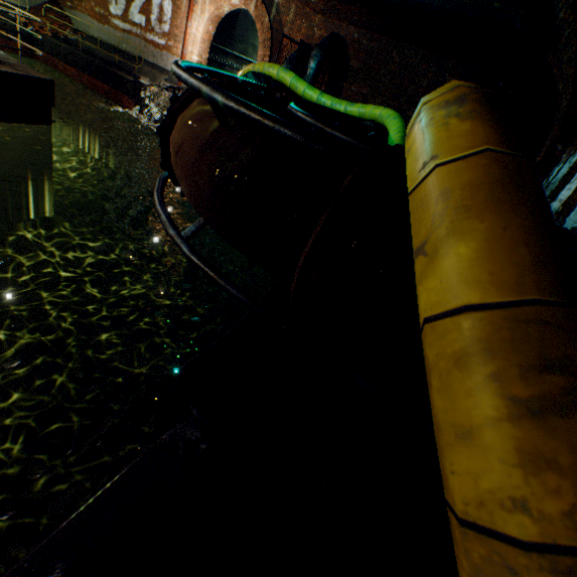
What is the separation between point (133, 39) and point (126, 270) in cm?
1240

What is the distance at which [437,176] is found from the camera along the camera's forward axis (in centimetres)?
105

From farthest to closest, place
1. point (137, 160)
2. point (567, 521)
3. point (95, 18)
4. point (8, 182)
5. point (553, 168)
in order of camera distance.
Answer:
point (95, 18) → point (137, 160) → point (8, 182) → point (553, 168) → point (567, 521)

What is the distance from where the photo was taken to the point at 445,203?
3.23ft

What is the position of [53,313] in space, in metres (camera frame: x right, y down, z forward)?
(-6.62, 0.69, 9.05)

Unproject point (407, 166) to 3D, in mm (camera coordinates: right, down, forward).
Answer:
(475, -490, 1277)

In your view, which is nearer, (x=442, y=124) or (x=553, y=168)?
(x=442, y=124)

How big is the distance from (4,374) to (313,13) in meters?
14.5

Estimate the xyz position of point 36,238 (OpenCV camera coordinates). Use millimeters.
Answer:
(-8204, -1667, 10357)

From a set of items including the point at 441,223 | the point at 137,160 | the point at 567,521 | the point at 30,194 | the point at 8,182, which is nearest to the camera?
the point at 567,521

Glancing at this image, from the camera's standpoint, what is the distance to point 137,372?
338 inches

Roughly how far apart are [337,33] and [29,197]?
11778 mm

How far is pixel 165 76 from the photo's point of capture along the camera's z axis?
14929 mm

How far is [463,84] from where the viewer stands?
1372mm

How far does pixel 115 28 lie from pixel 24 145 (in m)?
11.1

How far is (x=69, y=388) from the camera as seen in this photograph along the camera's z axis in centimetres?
749

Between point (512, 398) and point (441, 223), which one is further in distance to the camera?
point (441, 223)

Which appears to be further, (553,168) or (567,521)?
(553,168)

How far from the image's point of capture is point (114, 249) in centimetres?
1191

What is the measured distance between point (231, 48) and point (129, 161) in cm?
790

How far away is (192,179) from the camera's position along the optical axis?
232 cm

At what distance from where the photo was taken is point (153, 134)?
13.8 m

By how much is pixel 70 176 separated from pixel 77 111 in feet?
11.6
